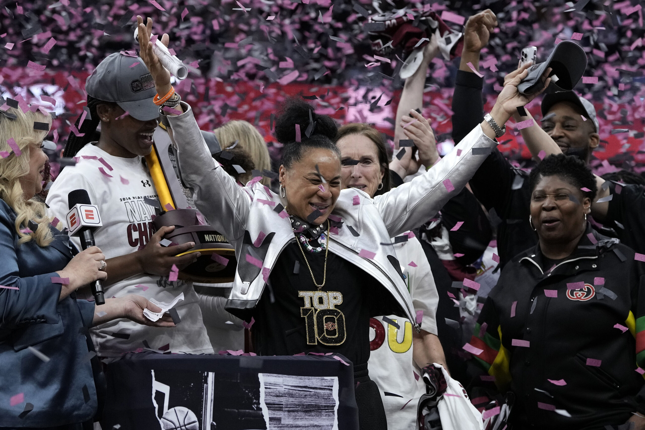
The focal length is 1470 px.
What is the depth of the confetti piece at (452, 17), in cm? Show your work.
Edges: (441, 13), (464, 20)
Actual size: about 16.5 cm
Apparent size = sqrt((464 - 441)^2 + (20 - 13)^2) = 24 px
Depth = focal length * actual size / apparent size = 1470 * 16.5 / 24 = 1010.6 cm
